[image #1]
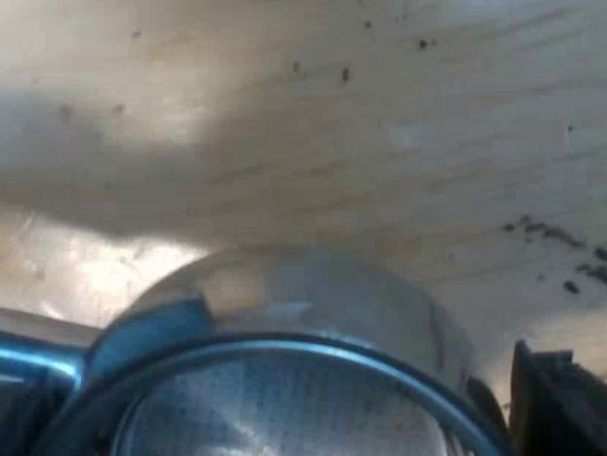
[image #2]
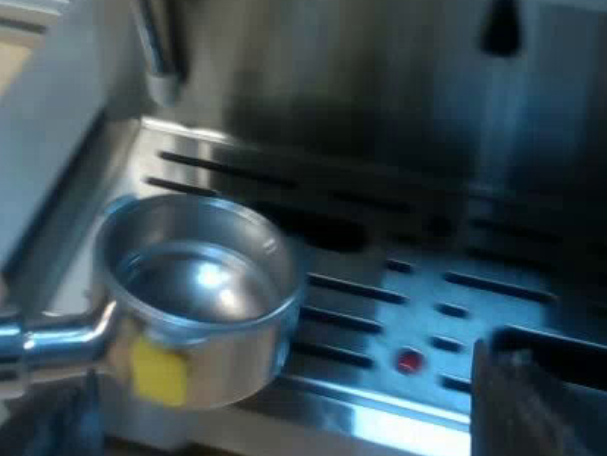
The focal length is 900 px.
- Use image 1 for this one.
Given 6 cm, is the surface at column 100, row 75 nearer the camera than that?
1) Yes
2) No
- 2
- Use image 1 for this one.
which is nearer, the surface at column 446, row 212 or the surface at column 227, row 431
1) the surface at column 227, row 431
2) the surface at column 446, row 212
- 1
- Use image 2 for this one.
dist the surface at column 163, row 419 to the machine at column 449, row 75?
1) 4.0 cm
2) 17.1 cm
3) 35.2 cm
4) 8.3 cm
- 2
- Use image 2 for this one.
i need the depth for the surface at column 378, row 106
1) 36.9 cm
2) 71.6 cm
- 1
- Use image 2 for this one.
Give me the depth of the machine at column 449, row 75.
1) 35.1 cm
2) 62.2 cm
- 1
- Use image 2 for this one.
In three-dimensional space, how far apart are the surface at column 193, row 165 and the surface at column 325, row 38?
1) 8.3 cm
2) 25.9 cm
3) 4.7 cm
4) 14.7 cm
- 1
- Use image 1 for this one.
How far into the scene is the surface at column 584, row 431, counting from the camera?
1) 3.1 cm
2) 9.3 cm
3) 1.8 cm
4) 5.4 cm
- 2
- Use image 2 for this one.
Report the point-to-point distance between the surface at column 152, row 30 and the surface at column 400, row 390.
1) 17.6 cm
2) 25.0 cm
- 1
